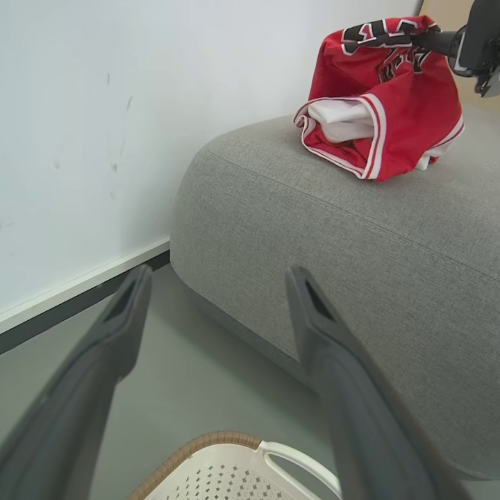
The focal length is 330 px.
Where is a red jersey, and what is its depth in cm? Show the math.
Pixel: (389, 118)
Opposite edges: (352, 27), (395, 176)
Apparent size = √((395 − 352)² + (176 − 27)²) = 155 px
Actual size ≈ 18.2 cm
Distance = focal length × actual size / apparent size = 330 × 18.2 / 155 = 38.7 cm
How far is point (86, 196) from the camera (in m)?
0.502
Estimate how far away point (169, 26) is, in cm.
47.4
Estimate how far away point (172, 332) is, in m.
0.596
